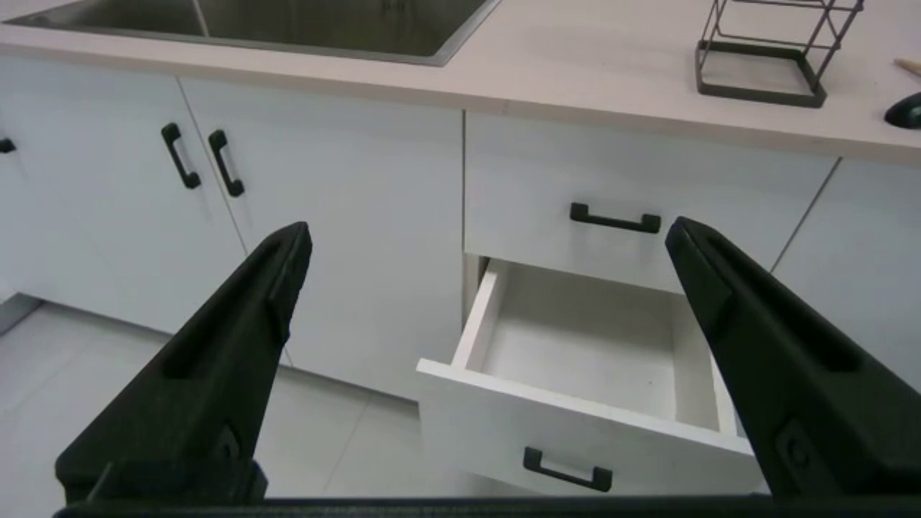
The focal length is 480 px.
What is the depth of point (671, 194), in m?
0.520
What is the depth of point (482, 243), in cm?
63.6
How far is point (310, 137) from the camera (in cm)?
59.8
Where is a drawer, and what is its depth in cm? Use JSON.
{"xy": [544, 166], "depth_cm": 53.8}
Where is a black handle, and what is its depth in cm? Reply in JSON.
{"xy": [602, 475], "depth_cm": 54.1}
